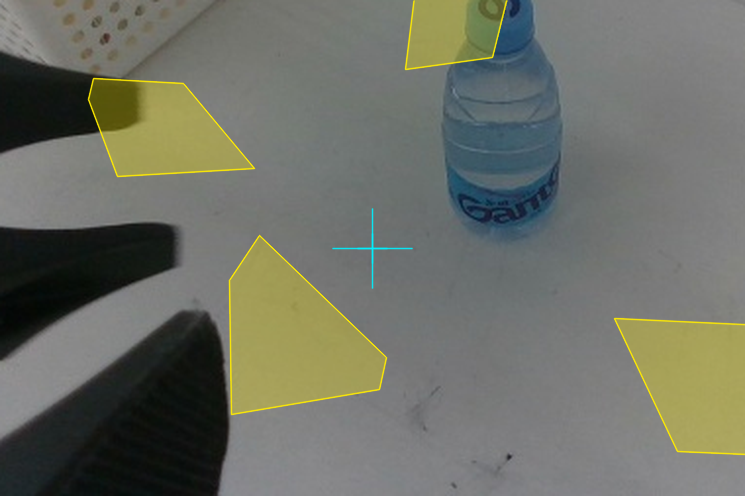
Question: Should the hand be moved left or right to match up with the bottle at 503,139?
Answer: I'm going with right.

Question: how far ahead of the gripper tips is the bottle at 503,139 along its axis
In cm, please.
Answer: 32.3 cm.

